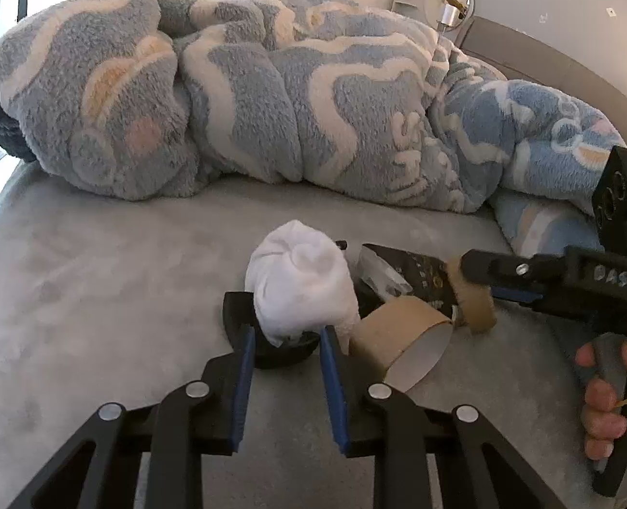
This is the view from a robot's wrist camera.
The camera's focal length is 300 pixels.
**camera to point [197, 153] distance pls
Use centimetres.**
Approx. 18.8cm

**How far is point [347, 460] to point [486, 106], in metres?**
Approx. 0.320m

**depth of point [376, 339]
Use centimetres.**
Approx. 10.9cm

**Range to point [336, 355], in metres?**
Approx. 0.096m

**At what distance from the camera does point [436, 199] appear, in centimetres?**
Approx. 27.9cm

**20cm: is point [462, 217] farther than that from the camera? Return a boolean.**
True

